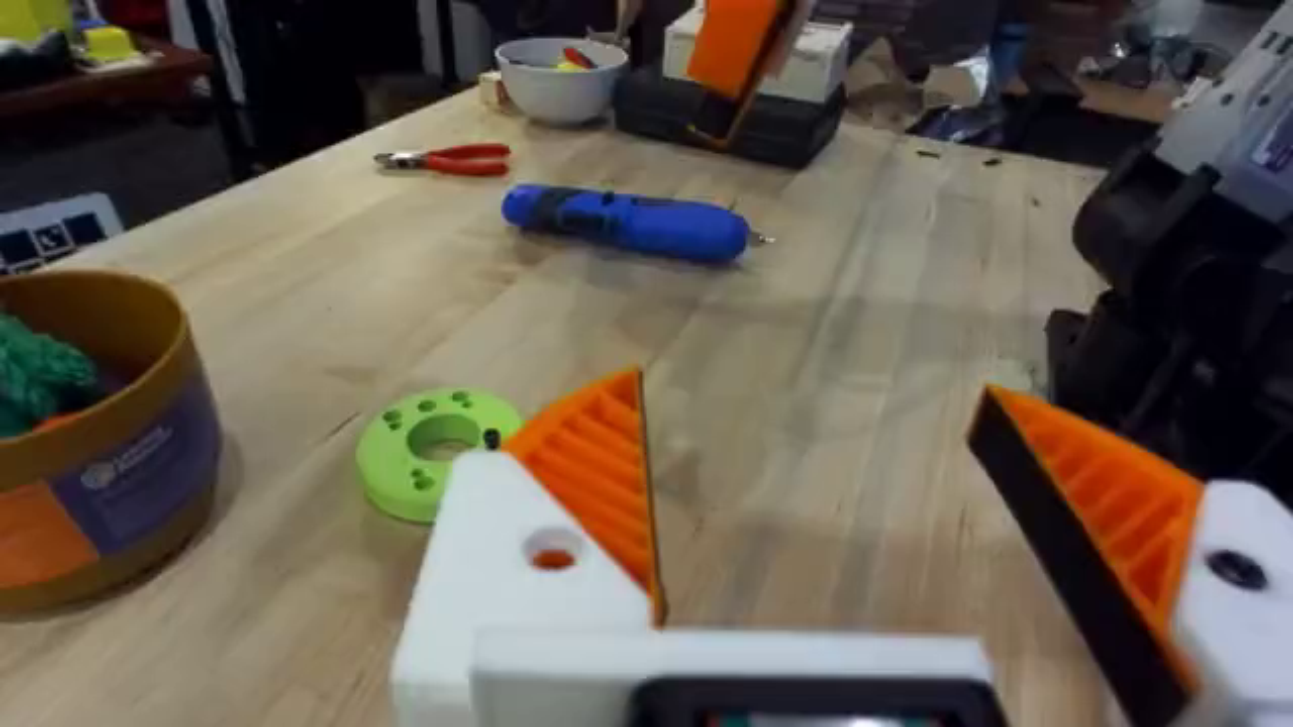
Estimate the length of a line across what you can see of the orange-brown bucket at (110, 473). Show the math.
Real size ≈ 14.8 cm
Edge pixels: (110, 273), (110, 586)
Size in pixels = 586 - 273 = 313 px
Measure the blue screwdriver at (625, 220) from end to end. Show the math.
Real size ≈ 22.6 cm
Edge pixels: (504, 201), (763, 242)
Size in pixels = sqrt((763 - 504)^2 + (242 - 201)^2) = 262 px
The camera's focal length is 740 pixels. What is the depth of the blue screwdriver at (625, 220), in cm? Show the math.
Distance from the camera = focal length * real size / size in pixels = 740 * 22.6 / 262 = 63.8 cm
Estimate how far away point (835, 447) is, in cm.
43.2
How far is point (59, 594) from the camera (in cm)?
30.9
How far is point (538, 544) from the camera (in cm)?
13.5
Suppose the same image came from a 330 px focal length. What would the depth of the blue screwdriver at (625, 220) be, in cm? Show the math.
Distance from the camera = focal length * real size / size in pixels = 330 * 22.6 / 262 = 28.5 cm
